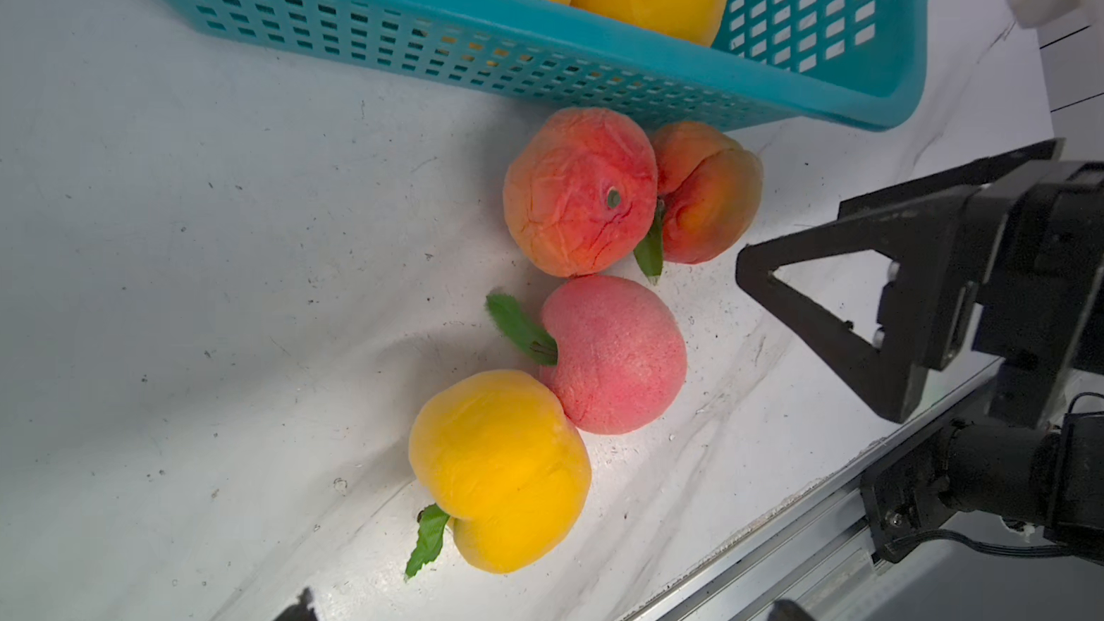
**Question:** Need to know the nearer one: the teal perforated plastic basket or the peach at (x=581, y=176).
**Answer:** The peach, I think.

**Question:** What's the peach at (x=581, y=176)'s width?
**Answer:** Best guess: 61 mm.

